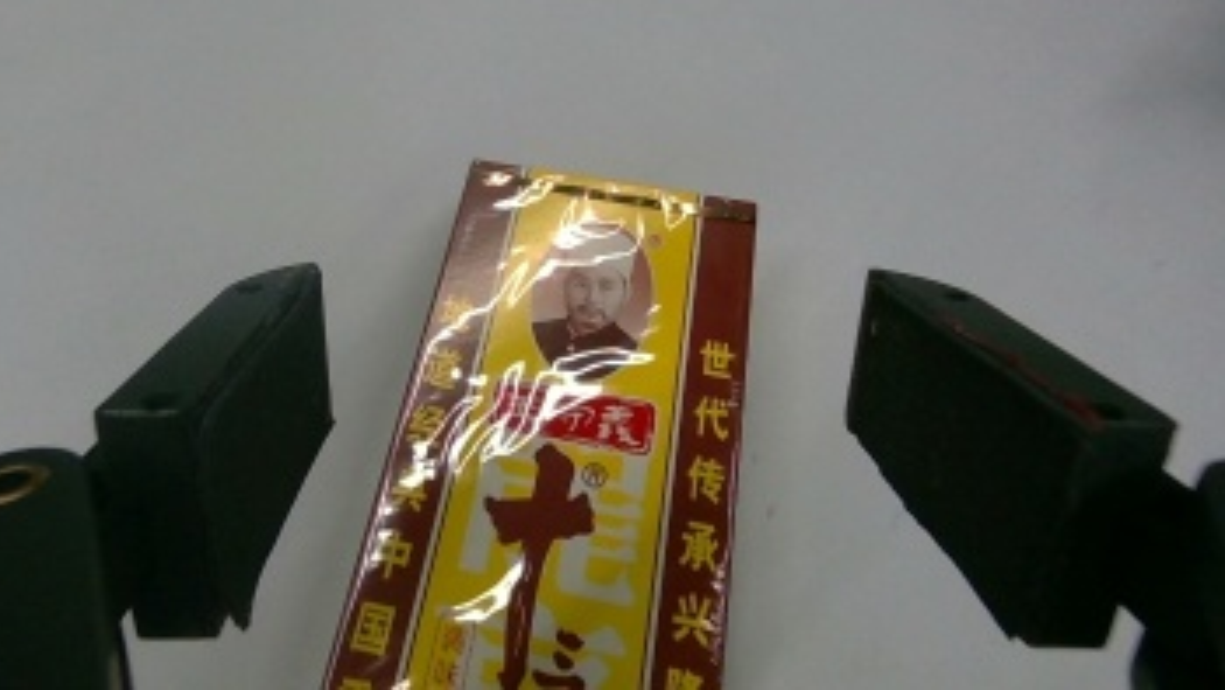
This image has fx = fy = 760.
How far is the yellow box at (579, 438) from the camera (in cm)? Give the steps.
True size ≈ 5.9 cm
Endpoints: (396, 424), (738, 451)
Apparent size = √((738 - 396)² + (451 - 424)²) = 343 px
Depth = focal length · true size / apparent size = 760 · 5.9 / 343 = 13.1 cm
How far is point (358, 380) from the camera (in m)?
0.16
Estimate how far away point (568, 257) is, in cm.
14.7
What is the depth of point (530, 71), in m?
0.20
